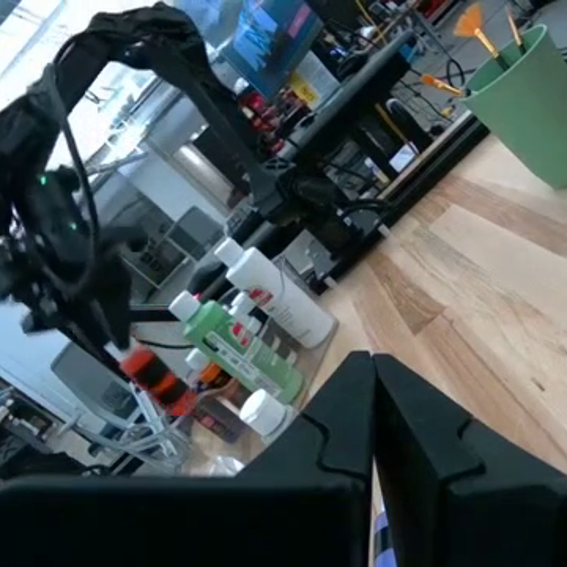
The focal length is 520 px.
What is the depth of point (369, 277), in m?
0.665
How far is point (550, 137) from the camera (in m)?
0.427
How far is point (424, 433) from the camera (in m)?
0.070
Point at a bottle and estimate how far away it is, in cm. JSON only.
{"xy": [255, 274], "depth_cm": 59.0}
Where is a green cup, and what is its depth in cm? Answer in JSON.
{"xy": [525, 101], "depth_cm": 41.0}
